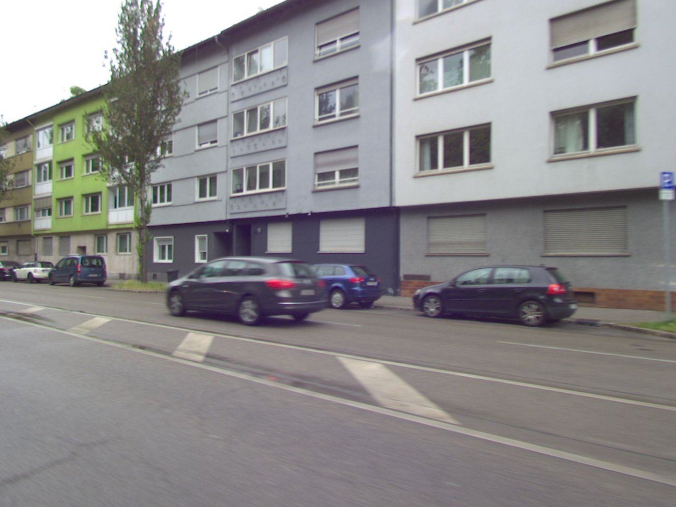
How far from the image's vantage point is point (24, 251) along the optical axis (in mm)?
41327

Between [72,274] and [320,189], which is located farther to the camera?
[72,274]

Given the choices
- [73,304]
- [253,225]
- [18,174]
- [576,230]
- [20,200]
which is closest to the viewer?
[73,304]

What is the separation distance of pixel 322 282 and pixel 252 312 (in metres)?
1.85

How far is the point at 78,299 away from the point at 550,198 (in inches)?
617

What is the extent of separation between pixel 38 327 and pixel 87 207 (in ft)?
97.3

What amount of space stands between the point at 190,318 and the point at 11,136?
42.8 m

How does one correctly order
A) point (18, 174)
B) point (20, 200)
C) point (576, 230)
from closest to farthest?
1. point (576, 230)
2. point (18, 174)
3. point (20, 200)

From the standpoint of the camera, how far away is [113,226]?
32269mm

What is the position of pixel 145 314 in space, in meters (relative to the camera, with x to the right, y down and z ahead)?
(-4.63, 1.44, 11.46)

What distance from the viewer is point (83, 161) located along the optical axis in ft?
114

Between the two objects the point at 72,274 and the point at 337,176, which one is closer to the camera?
the point at 337,176

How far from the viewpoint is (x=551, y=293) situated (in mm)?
11469

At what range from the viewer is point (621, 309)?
1407cm

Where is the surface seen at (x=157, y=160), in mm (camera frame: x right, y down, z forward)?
(-11234, -5588, 29368)

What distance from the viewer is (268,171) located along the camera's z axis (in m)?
25.3

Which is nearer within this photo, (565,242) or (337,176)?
(565,242)

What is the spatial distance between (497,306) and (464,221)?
6.19 metres

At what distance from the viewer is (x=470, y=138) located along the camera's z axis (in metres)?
20.6

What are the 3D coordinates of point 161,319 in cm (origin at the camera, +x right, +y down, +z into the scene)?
(-390, 141, 1054)

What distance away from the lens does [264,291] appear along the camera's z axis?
9.90m

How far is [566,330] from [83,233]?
34.4 meters

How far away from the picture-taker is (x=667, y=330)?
410 inches
